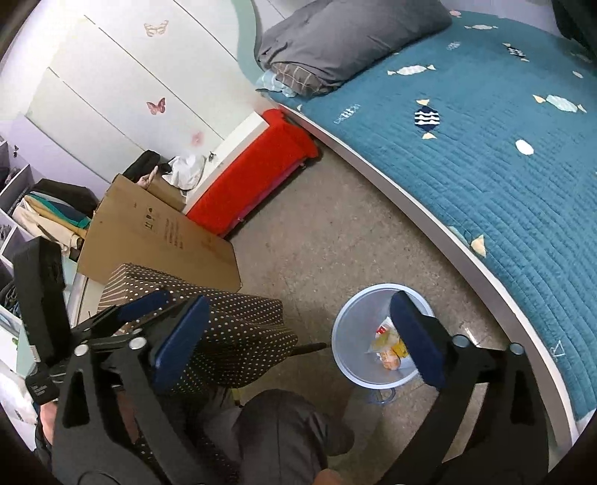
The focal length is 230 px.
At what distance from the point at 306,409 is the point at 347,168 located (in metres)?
1.06

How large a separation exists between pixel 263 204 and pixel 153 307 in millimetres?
1230

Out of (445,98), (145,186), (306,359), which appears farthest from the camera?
(145,186)

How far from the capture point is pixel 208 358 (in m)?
0.33

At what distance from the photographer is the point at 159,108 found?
1045 mm

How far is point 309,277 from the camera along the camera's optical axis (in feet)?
3.15

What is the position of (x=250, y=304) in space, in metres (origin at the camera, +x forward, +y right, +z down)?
(0.452, -0.101, 0.153)

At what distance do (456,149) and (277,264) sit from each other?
0.92m

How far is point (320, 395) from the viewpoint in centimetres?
67.6

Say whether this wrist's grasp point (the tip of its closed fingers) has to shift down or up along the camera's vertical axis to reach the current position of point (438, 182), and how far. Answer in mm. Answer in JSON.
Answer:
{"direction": "up", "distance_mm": 122}

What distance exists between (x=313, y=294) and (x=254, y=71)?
49.26 inches

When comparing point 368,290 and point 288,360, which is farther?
point 288,360

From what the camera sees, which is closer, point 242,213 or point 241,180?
point 241,180

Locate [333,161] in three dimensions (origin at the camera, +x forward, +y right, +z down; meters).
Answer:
(1.215, 0.186, -0.376)

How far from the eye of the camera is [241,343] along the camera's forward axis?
1.104ft

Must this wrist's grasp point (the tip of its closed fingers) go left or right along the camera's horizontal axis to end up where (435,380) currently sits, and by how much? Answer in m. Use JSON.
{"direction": "right", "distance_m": 0.048}

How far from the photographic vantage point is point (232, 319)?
333 mm

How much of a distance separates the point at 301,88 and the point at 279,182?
626 mm

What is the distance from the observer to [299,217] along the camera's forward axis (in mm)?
1171

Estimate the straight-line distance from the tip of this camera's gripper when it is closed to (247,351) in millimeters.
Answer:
294

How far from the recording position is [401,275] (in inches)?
28.81

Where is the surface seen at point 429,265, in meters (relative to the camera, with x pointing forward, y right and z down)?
(0.683, 0.440, 0.119)

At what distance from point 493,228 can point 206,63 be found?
1.46 m

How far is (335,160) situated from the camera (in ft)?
3.97

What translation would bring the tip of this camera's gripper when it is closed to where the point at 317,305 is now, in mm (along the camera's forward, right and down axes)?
(747, 69, 262)

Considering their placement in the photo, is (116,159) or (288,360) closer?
(288,360)

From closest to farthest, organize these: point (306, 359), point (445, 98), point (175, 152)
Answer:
point (445, 98)
point (306, 359)
point (175, 152)
